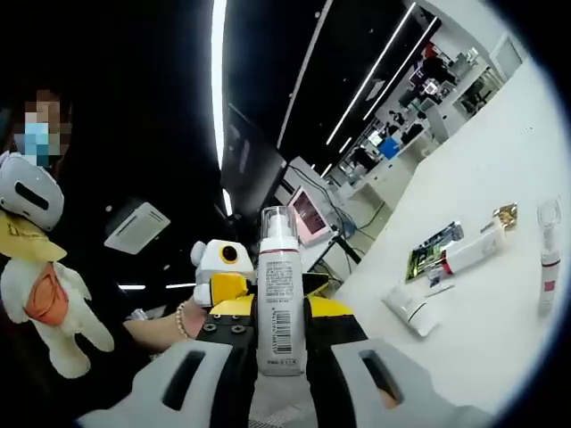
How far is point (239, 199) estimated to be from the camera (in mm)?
1064

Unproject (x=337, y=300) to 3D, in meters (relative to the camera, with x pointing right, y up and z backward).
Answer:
(0.173, -0.268, -0.532)

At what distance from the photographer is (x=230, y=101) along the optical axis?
223.5 centimetres

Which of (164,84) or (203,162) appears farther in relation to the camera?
(203,162)

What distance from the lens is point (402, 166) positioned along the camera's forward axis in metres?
2.20

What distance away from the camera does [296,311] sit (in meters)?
0.10

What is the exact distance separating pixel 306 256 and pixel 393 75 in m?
6.74

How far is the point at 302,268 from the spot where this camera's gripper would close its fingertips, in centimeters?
60.6

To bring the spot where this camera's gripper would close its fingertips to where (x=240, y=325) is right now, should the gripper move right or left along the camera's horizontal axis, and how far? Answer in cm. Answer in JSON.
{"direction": "left", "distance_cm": 3.1}

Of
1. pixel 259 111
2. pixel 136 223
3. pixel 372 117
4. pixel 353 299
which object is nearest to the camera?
pixel 353 299

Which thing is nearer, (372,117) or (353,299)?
(353,299)

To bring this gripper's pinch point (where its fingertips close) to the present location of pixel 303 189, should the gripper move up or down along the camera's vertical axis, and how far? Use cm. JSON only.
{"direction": "up", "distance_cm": 15.8}

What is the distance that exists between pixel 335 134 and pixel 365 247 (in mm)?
4151

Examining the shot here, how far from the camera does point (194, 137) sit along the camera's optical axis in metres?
2.29

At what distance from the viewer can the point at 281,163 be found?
636mm

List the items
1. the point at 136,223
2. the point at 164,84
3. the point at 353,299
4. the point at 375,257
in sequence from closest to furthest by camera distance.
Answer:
the point at 353,299 < the point at 375,257 < the point at 164,84 < the point at 136,223

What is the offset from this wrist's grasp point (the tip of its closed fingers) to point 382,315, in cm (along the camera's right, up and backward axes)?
(19.1, -14.9, -17.7)

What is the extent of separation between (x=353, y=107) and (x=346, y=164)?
1.87 metres

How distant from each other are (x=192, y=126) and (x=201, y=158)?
657 mm

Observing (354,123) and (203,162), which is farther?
(354,123)

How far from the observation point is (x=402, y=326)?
230 mm

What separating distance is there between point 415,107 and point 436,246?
18.907 feet

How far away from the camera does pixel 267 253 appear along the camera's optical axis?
124 millimetres

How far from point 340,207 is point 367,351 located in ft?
13.10

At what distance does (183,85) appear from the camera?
5.048ft

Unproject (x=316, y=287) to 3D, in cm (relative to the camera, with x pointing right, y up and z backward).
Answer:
(3.7, -8.1, -19.7)

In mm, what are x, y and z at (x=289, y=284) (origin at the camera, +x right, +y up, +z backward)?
(4, -43, -111)
